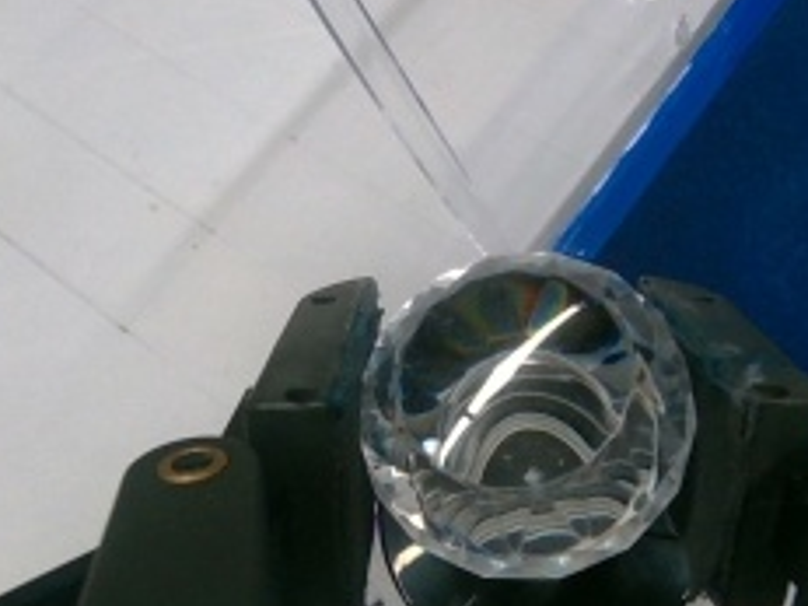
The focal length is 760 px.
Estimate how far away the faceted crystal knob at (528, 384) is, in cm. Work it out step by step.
Real span ≈ 4.1 cm
Edges: (528, 257), (528, 576)
Span in pixels = 576 − 257 = 319 px
Distance from the camera = focal length × real span ÷ span in pixels = 760 × 4.1 ÷ 319 = 9.8 cm
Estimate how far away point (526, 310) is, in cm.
10.0
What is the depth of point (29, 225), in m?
0.184
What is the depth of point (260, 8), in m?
0.196
